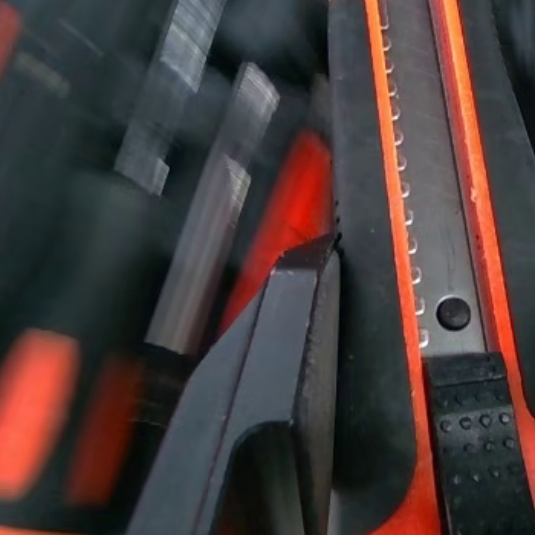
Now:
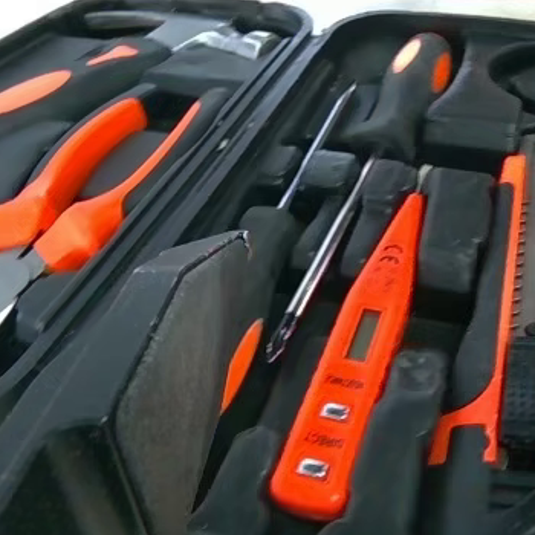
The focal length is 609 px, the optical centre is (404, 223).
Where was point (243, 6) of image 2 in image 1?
out of view
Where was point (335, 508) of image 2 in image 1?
out of view
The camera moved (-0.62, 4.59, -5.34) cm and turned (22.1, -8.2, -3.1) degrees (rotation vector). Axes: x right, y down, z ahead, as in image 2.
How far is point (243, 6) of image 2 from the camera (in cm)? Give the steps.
In image 1: out of view, so can't triangulate
Depth ≈ 30.5 cm
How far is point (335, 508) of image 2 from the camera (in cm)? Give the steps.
In image 1: out of view, so can't triangulate
Depth ≈ 12.5 cm
